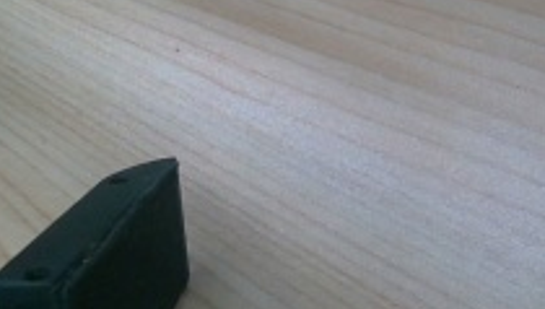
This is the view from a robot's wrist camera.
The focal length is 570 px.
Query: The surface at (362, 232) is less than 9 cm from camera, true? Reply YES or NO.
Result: NO.
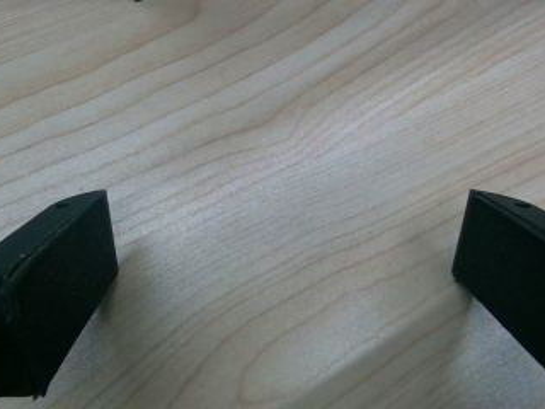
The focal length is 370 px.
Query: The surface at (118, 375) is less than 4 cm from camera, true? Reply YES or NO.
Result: NO.
